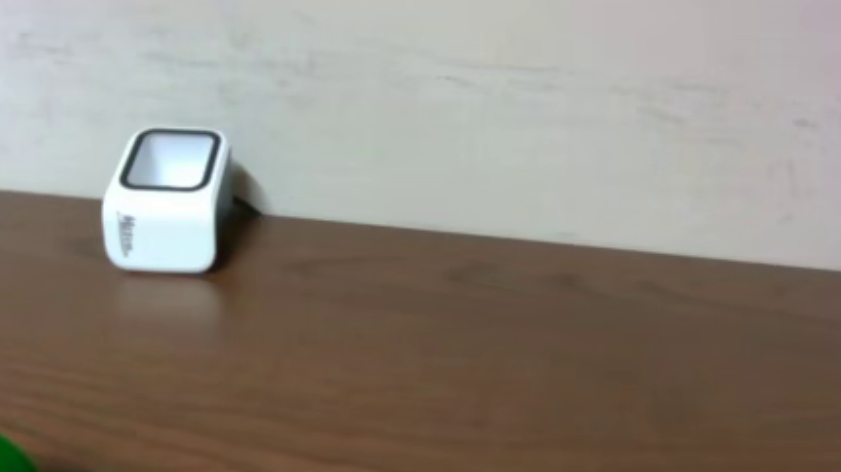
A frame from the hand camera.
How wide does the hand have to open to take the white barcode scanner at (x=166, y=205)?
Roughly 94 mm
